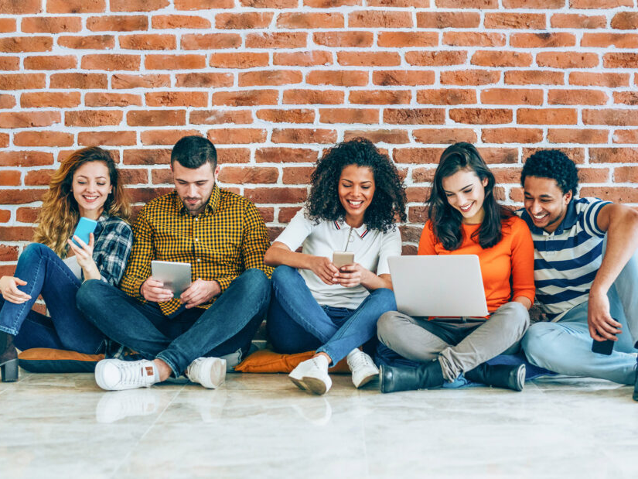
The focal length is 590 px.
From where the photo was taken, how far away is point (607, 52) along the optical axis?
2709mm

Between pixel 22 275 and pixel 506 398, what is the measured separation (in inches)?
69.6

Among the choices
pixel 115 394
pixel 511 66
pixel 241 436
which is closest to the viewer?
pixel 241 436

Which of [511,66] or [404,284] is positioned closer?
[404,284]

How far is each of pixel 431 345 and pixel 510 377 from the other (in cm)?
28

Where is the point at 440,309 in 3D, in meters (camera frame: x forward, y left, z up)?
(2.18, -0.44, -0.26)

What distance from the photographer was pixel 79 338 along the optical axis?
2.35 meters

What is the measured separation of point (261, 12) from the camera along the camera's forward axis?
2725mm

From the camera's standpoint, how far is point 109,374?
2.01 m

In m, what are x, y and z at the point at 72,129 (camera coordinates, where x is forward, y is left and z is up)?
(2.78, 1.16, 0.52)

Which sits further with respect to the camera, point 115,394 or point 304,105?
point 304,105

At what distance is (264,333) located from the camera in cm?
280

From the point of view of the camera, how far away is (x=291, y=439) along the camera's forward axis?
1552 millimetres

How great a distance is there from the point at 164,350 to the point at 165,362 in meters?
0.08

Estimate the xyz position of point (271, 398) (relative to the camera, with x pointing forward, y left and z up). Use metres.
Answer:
(1.98, 0.16, -0.53)

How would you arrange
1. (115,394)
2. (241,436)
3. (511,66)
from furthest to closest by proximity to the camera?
(511,66) → (115,394) → (241,436)

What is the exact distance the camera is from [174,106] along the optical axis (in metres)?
2.76

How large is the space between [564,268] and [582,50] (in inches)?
43.5

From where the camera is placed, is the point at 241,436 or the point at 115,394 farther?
the point at 115,394

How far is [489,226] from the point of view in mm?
2282

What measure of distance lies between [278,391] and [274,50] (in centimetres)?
155

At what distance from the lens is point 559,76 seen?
2718 mm

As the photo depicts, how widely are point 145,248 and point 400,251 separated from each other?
1.10 m
